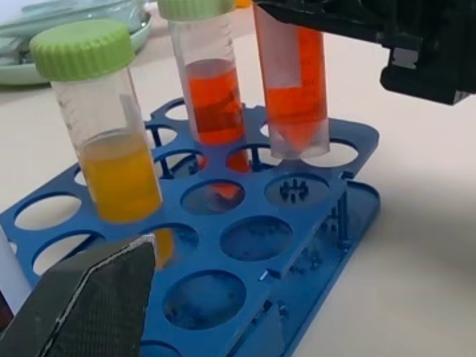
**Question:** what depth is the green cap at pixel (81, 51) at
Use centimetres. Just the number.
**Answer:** 17.5

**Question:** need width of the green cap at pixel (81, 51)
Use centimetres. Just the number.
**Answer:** 3.2

